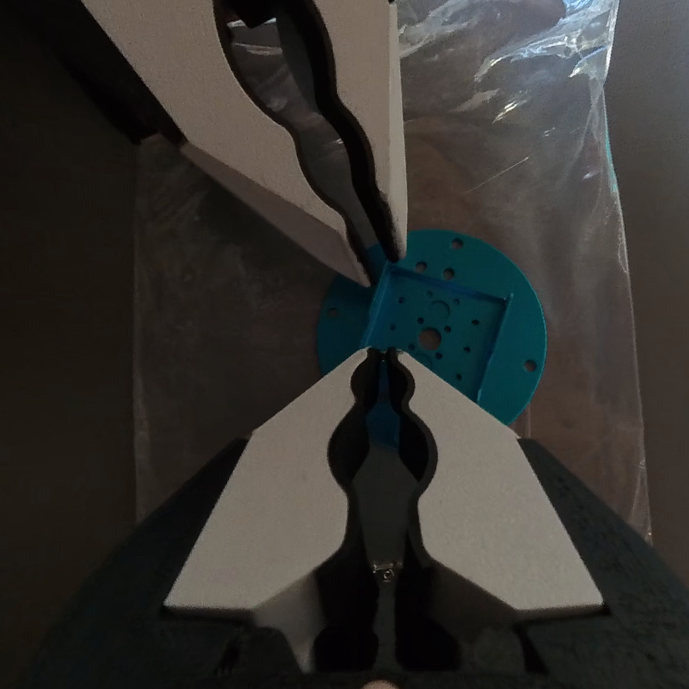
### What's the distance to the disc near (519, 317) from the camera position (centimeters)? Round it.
15 cm

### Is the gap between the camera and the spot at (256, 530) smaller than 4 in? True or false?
True

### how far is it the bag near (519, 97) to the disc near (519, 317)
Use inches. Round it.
3 in

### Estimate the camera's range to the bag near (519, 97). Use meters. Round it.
0.17 m

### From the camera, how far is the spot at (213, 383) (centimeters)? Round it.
17 cm

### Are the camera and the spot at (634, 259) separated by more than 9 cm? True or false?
True

